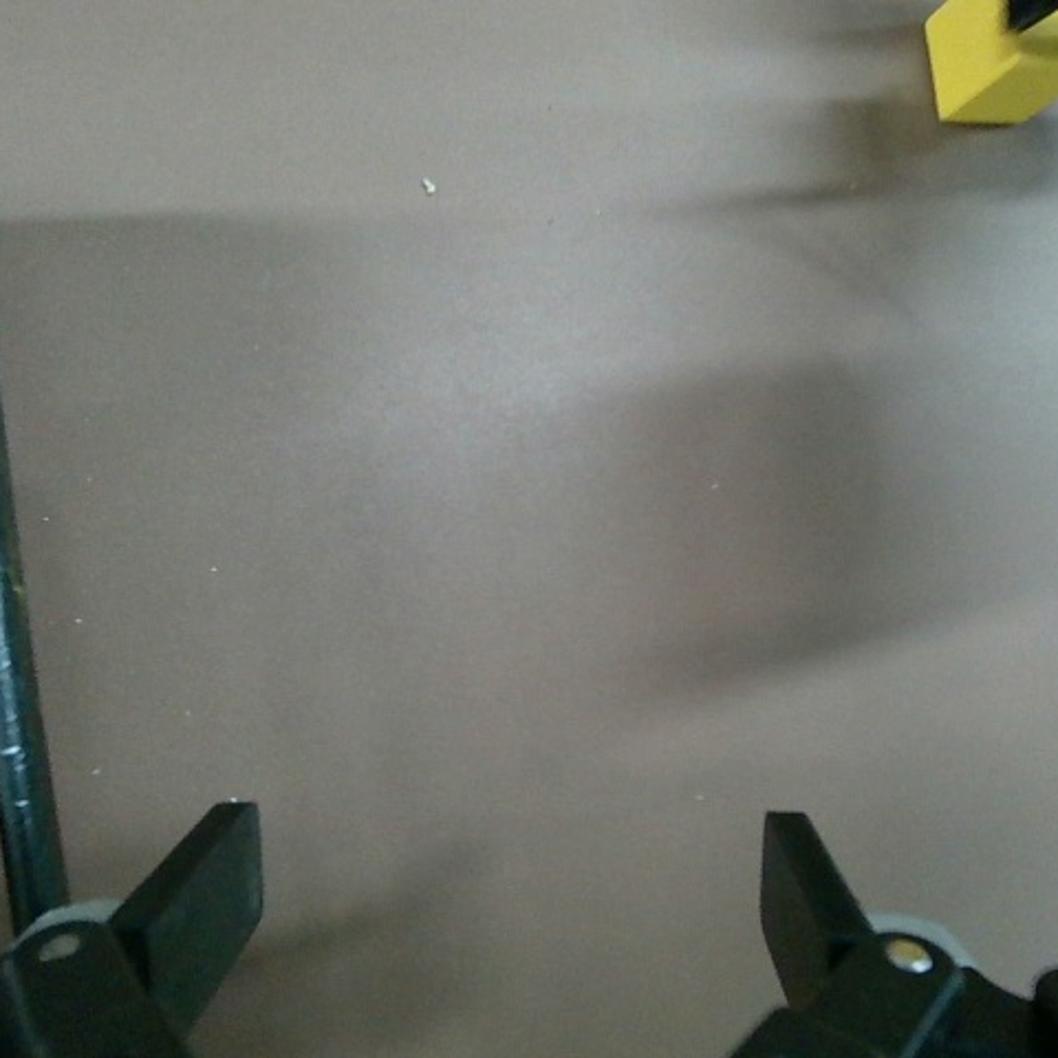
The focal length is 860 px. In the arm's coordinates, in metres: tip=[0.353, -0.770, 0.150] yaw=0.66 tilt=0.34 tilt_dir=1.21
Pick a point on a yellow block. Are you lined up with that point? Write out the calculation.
Yellow block: pixel (997, 76)
Going straight down, the gripper lands at: (416, 747)
Gap right in the image: about 0.241 m
Gap up in the image: about 0.275 m
Image right, in the arm's axes = (cos(yaw), sin(yaw)) = (cos(0.66), sin(0.66)) = (0.790, 0.613)
Image up, in the arm's axes = (-sin(yaw), cos(yaw)) = (-0.613, 0.790)
Move = gap right * image right + gap up * image up = 0.241 * (0.790, 0.613) + 0.275 * (-0.613, 0.790) = (0.022, 0.365) m
Target = tip + move = (0.353, -0.770) + (0.022, 0.365) = (0.375, -0.405) m
Length of the move = sqrt(0.022^2 + 0.365^2) = 0.366 m
Lined up (within 0.02 m)? 0.366 >= 0.02, so no
